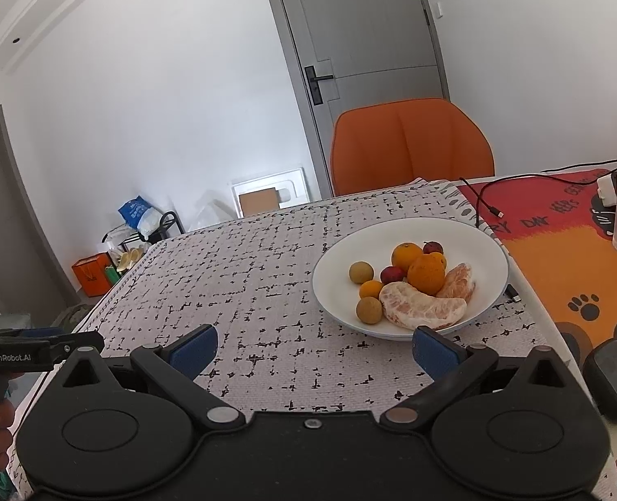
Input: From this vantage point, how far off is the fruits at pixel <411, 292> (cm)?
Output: 28.0 cm
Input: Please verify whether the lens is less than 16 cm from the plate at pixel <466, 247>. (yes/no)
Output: no
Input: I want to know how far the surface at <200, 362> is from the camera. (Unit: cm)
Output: 10.8 cm
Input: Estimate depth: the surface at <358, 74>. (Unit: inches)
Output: 59.3 in
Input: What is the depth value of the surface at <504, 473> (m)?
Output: 0.033 m
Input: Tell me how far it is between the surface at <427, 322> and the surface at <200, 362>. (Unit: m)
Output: 0.201 m
